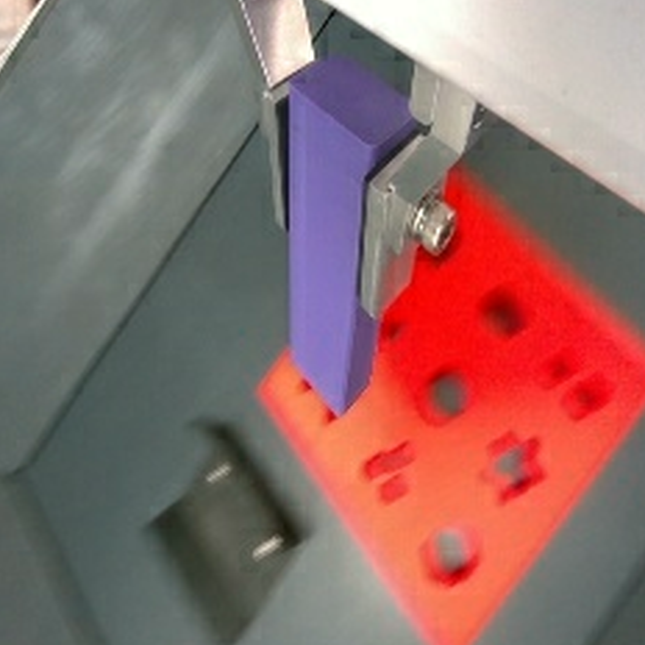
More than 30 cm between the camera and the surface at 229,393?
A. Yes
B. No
A
